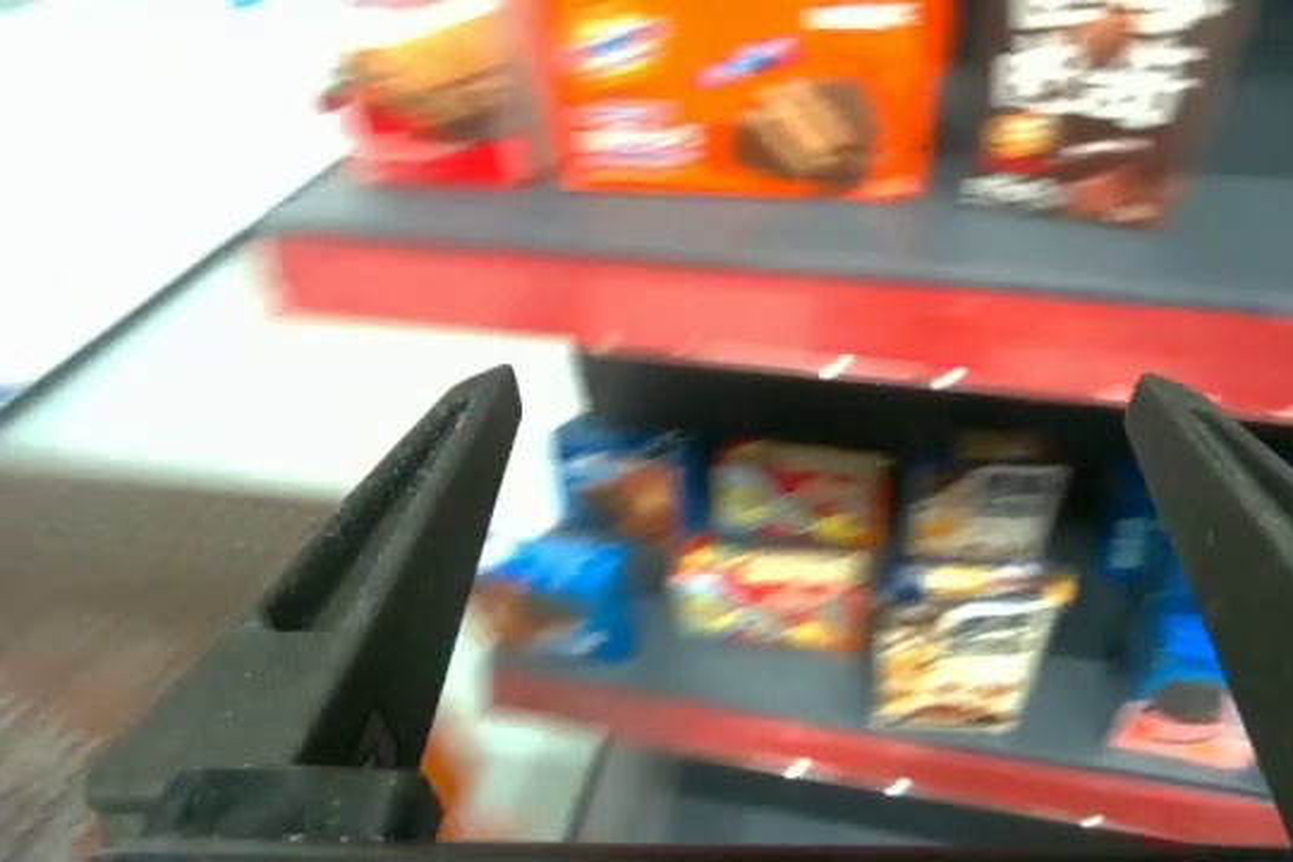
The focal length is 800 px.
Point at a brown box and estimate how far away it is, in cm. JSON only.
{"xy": [1109, 68], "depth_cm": 32.6}
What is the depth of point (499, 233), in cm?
37.7
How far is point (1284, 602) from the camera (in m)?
0.09
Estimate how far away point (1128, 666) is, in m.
0.59
